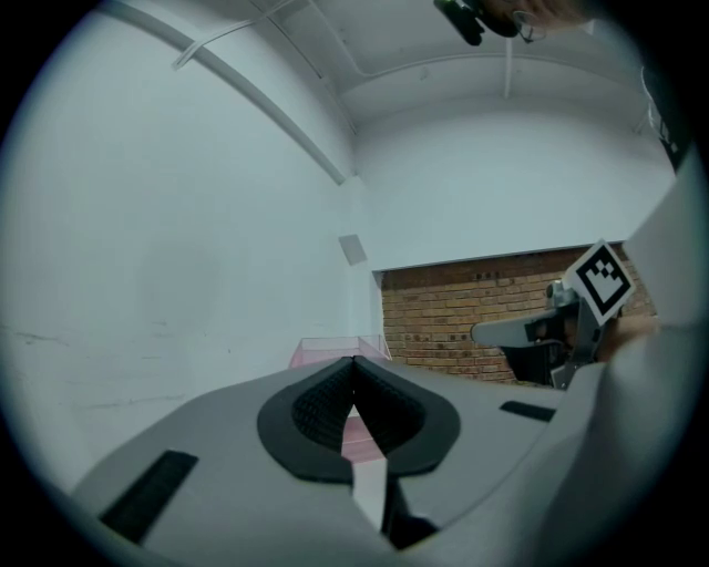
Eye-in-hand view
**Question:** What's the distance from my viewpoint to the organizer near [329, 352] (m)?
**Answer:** About 0.60 m.

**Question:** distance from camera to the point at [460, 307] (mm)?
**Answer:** Maybe 1009 mm.

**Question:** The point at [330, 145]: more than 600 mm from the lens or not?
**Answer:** Yes

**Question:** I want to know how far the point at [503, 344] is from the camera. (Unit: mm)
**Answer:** Close to 140 mm.

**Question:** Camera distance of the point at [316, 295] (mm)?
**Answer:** The point at [316, 295] sits about 861 mm away.

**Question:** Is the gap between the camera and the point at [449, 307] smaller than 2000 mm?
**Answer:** Yes

